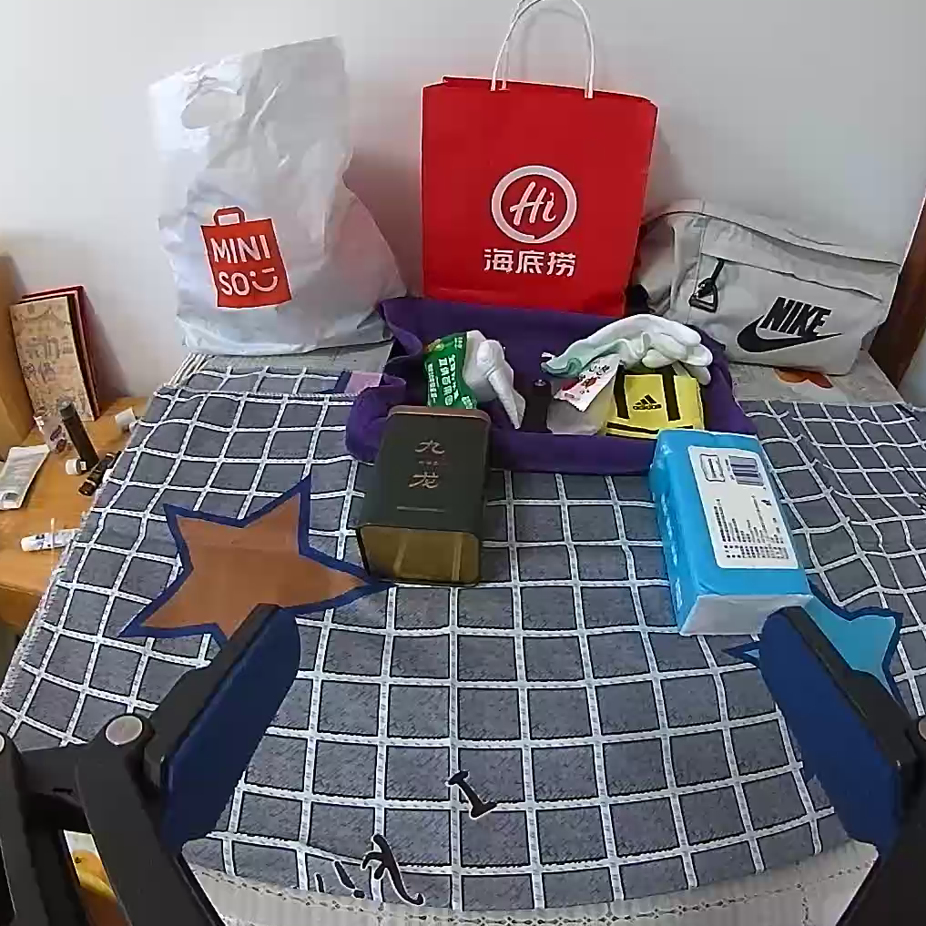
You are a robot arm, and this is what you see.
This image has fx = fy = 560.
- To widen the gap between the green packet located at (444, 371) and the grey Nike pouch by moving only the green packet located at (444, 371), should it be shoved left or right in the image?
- left
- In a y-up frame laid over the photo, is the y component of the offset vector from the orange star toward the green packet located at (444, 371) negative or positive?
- positive
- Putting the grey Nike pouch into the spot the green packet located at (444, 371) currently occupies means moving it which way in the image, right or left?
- left
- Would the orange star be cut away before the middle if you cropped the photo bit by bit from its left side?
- yes
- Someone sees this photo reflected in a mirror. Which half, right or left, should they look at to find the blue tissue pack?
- left
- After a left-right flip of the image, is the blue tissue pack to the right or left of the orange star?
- left
